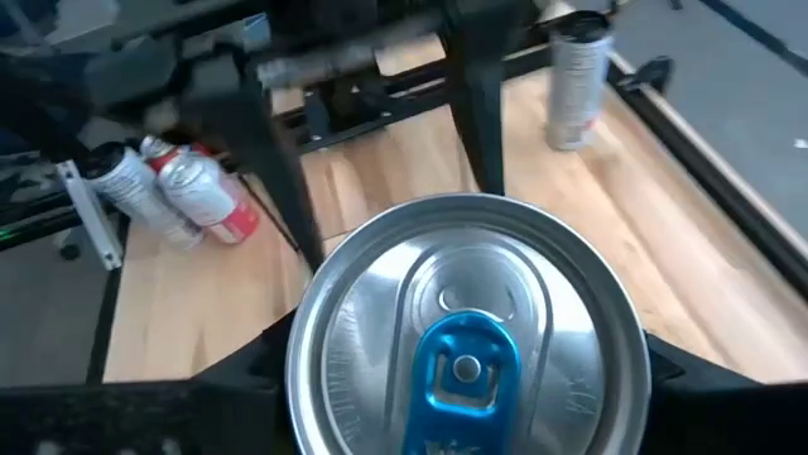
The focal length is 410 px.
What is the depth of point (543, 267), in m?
0.072
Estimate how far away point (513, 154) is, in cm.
54.2
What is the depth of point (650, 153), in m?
0.501
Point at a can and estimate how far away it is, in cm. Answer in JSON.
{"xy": [582, 36], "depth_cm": 40.8}
